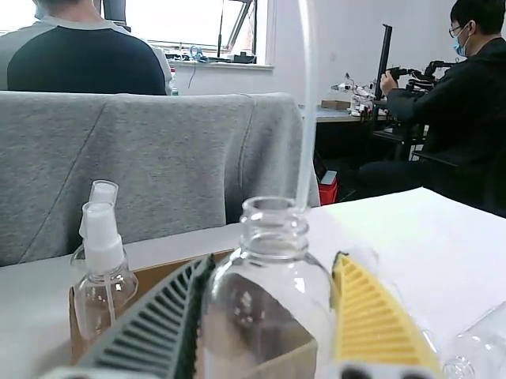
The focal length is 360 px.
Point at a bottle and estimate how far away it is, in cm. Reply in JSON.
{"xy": [269, 302], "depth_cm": 9.9}
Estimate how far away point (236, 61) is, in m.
2.531
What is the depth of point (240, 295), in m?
0.101
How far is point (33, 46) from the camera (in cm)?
76.1
